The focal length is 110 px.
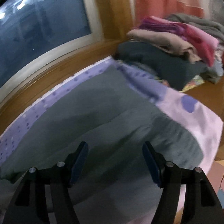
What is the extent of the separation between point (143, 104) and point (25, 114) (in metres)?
0.340

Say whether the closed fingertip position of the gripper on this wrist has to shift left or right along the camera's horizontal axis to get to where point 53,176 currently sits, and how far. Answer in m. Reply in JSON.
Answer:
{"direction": "left", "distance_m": 0.045}

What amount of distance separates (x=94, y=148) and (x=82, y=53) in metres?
0.309

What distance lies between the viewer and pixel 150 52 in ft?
0.656

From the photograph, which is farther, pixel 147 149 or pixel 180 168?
pixel 147 149

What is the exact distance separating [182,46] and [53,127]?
11.37 inches

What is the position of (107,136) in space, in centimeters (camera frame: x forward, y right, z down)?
(15.8, -0.7, 3.7)

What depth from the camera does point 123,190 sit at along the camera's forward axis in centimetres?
9.8

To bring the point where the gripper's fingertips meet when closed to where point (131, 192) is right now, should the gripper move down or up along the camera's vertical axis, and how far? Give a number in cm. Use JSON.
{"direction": "down", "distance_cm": 5.1}

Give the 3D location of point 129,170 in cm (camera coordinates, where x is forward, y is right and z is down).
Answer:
(11.6, 2.2, 7.3)

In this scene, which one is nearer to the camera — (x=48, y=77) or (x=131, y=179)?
(x=131, y=179)

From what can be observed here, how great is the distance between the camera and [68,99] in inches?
8.78

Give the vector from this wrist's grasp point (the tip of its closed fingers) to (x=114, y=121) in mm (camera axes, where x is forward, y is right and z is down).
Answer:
(47, 1, -26)

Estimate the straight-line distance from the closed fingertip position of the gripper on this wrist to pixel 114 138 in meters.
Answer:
0.026

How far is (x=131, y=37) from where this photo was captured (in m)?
0.259

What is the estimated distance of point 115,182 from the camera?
0.354ft

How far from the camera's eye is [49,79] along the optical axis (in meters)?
0.285

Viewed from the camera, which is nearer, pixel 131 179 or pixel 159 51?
pixel 131 179

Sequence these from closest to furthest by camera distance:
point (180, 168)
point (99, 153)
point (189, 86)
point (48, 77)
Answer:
point (180, 168), point (99, 153), point (189, 86), point (48, 77)

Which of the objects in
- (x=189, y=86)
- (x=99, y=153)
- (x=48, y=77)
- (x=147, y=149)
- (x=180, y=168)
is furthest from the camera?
(x=48, y=77)

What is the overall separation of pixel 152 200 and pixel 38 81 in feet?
1.270

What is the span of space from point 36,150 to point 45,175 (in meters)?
0.132

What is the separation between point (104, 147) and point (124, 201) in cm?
8.1

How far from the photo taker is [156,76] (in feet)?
0.663

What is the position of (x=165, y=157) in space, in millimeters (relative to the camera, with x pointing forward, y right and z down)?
(104, 63, 53)

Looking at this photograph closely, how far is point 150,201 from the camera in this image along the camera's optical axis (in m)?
0.082

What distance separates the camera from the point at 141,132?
15.4cm
